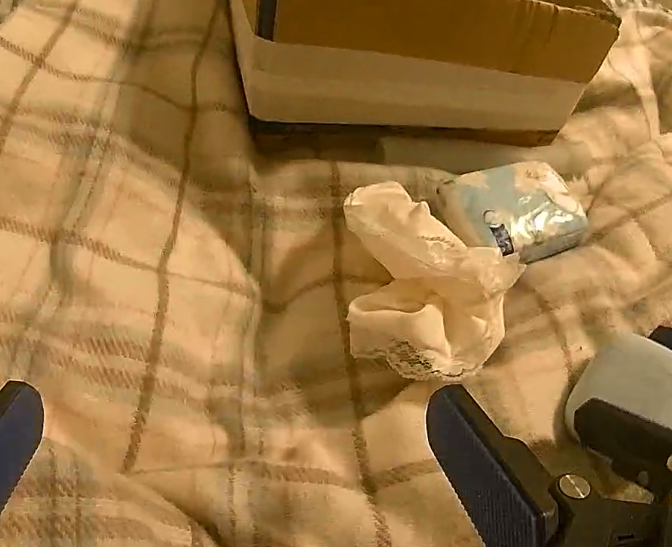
The point at 216,75: less than 0.5 metres from camera? Reply YES or NO.

YES.

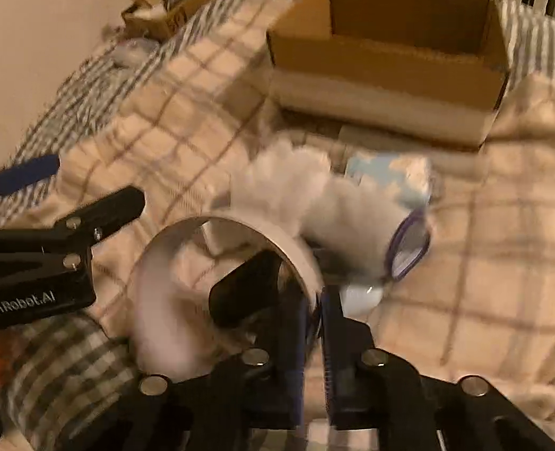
The point at 484,172: less than 0.1 metres from camera? Reply YES or NO.

NO.

